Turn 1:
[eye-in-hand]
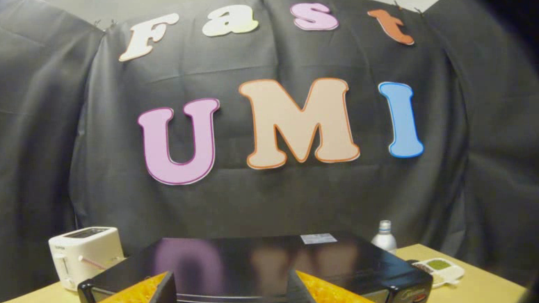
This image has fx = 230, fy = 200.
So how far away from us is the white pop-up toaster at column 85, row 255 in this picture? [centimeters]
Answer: ~33 cm
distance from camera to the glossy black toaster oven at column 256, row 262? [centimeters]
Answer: ~22 cm
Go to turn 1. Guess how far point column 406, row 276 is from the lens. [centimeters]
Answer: ~15 cm
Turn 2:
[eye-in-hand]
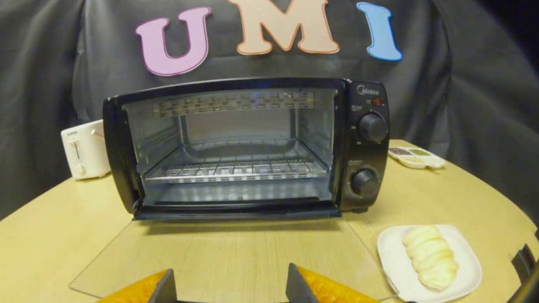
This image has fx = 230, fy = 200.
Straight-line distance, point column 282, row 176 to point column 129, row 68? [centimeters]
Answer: ~78 cm
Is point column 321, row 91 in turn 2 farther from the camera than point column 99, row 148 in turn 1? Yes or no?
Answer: No
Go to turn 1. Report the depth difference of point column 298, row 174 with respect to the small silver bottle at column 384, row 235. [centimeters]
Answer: ~26 cm
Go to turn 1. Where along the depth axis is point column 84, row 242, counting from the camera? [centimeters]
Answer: ~34 cm
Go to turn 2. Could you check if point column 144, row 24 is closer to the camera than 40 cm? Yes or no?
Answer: No
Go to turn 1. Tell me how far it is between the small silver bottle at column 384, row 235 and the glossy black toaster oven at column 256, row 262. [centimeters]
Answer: ~31 cm
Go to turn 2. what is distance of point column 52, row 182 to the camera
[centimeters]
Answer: ~58 cm
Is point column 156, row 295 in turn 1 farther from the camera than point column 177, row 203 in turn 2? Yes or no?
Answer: No
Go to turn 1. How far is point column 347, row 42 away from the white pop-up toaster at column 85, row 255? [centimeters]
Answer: ~110 cm
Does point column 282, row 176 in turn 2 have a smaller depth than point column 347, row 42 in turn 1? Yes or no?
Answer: Yes
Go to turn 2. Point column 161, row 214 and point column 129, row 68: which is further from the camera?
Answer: Point column 129, row 68
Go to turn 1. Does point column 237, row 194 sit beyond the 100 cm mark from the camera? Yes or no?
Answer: No
